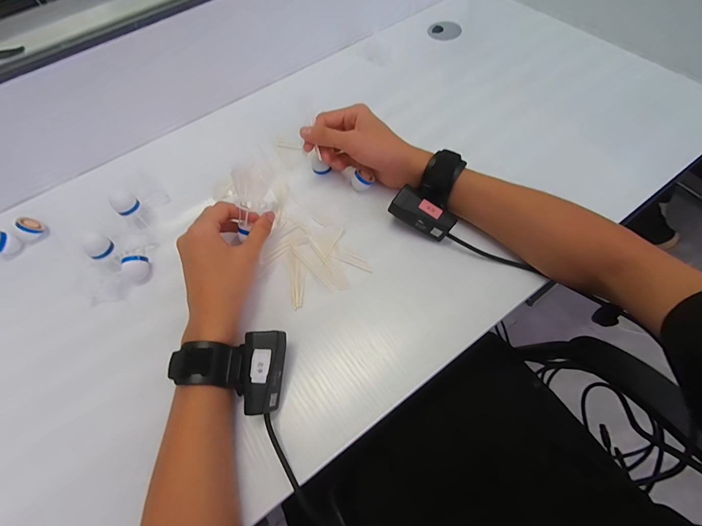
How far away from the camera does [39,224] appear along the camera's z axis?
1.357 ft

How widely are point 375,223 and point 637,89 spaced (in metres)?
0.501

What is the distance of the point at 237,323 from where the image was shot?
304mm

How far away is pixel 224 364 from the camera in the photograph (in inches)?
11.21

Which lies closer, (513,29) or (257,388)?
(257,388)

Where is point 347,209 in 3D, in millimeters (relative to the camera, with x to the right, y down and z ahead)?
(-5, -66, 401)

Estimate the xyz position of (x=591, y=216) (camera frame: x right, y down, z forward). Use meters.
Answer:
(0.226, -0.044, 0.306)

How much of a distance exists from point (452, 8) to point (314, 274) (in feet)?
2.142

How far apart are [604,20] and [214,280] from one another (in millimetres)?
781

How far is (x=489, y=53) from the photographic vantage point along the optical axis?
0.632 metres

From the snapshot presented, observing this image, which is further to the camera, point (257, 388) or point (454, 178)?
point (454, 178)

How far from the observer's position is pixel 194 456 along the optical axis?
9.64 inches

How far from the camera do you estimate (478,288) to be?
1.175ft

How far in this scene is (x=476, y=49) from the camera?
635mm

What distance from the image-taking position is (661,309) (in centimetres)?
26.6

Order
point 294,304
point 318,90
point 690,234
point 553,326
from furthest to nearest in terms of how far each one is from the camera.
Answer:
1. point 690,234
2. point 553,326
3. point 318,90
4. point 294,304

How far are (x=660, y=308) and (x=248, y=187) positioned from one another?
403 millimetres

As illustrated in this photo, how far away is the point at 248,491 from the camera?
0.272 metres

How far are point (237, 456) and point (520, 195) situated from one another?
35.3cm

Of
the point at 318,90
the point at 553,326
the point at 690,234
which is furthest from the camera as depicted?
the point at 690,234

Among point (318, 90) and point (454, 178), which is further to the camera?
point (318, 90)

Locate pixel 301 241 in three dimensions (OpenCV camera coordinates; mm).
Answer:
(-59, -26, 385)

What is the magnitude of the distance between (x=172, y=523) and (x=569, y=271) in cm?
38.1
